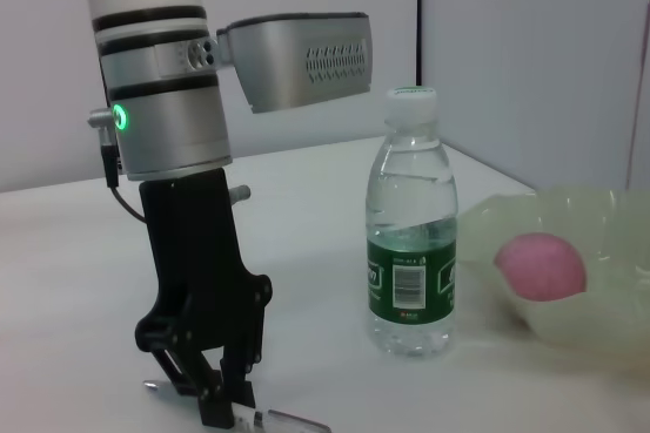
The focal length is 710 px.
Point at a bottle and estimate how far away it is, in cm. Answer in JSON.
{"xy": [413, 204], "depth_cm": 44.2}
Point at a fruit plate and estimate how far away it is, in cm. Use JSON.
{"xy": [637, 241], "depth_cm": 58.3}
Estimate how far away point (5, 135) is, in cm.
83.5
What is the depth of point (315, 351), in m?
0.502
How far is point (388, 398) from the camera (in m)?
0.450
